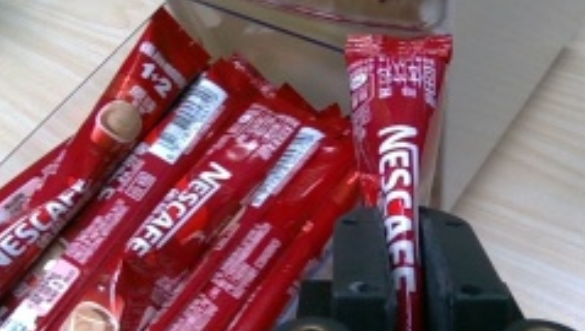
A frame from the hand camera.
[request] From the camera, how far is the point at 331,15? Roughly is fine.
[reply] 16 centimetres
[request] Taking the point at 219,302 as the closer one, how much farther is the point at 111,165? Roughly is fine.
[reply] 5 centimetres
[request] What depth would a depth sensor at the camera report for the point at 549,258? Roughly is fine.
[reply] 20 centimetres
[request] Compared with the point at 52,79, is the point at 6,170 closer to the camera? Answer yes or no.
[reply] Yes
